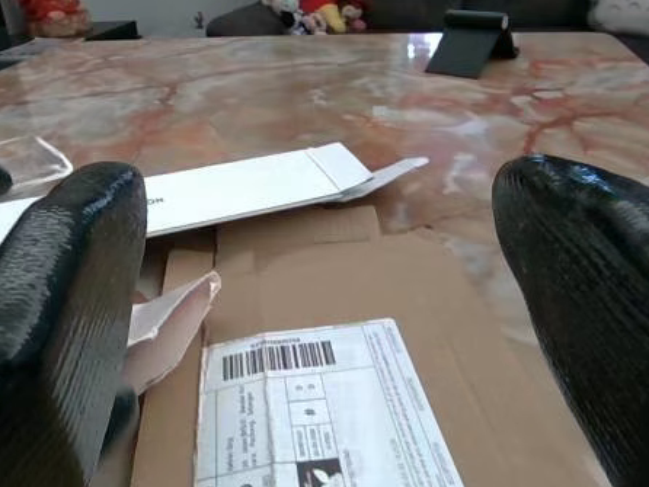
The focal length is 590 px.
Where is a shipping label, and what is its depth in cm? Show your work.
Location: (326, 419)
Endpoints: (197, 438), (433, 412)
Size in the image = sqrt((433 - 197)**2 + (438 - 412)**2) = 237 px
Physical size ~ 9.1 cm
Distance = focal length * physical size / size in the image = 590 * 9.1 / 237 = 22.7 cm
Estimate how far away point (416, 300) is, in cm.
28.9
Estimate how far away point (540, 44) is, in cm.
76.8
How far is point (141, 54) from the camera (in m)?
0.910
